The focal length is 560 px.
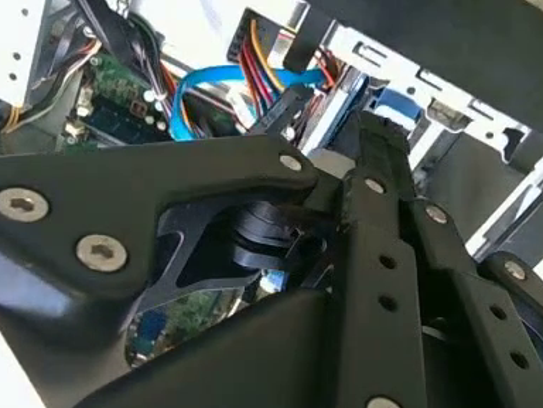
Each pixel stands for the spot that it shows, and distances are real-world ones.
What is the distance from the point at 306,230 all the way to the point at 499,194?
0.143 metres

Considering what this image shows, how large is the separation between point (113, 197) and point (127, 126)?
32.7 cm

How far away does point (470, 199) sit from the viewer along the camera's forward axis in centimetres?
30.8

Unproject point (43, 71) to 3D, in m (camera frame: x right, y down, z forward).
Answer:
(-0.129, -0.075, 0.329)

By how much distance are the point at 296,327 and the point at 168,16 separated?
1.112 feet

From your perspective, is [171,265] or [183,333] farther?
[183,333]

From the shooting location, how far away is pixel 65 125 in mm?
410

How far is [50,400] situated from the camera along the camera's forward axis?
6.9cm

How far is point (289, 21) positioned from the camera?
0.193 meters

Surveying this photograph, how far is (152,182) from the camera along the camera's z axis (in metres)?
0.094

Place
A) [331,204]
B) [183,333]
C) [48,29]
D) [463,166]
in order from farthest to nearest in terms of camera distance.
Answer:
[183,333], [463,166], [48,29], [331,204]

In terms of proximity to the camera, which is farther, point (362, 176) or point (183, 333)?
point (183, 333)

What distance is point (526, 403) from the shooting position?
7.7 cm

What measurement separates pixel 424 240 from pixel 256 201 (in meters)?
0.037

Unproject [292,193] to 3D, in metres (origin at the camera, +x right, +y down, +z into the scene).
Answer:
(0.004, -0.002, 0.114)

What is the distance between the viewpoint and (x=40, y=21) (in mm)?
220

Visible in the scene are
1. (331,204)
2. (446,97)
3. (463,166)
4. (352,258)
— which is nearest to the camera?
(352,258)

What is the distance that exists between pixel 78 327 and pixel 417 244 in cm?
7.2

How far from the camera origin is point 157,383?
2.67 inches

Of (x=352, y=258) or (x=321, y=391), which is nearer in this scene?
(x=321, y=391)

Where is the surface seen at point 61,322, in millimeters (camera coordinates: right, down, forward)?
(-26, 14, 73)

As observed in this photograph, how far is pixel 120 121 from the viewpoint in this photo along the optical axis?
0.403 metres

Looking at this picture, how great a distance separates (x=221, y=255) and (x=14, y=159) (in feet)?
0.148
